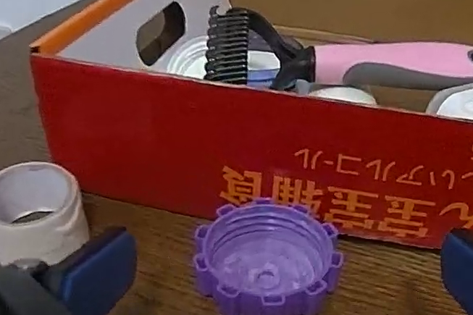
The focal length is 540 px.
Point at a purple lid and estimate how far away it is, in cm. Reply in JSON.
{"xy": [267, 262], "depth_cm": 18.8}
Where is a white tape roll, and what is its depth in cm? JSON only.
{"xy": [30, 193], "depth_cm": 21.8}
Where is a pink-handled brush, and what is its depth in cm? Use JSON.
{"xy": [424, 66], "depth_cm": 29.1}
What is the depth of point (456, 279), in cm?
12.5
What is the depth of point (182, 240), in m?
0.220
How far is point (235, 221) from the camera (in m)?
0.201
